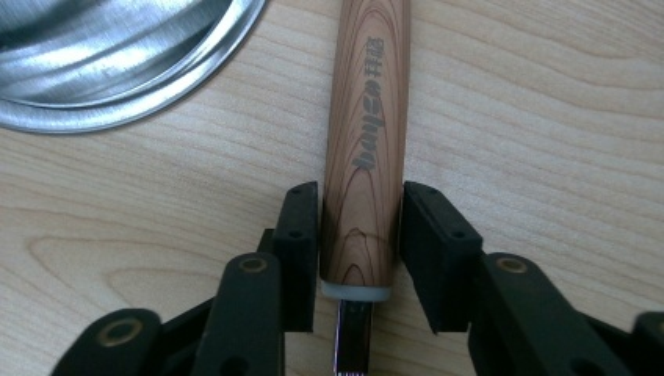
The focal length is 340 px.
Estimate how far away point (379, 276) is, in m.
0.08
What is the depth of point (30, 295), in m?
0.11
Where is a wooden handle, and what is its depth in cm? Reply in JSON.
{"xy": [370, 86], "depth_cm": 8.6}
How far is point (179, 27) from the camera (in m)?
0.11
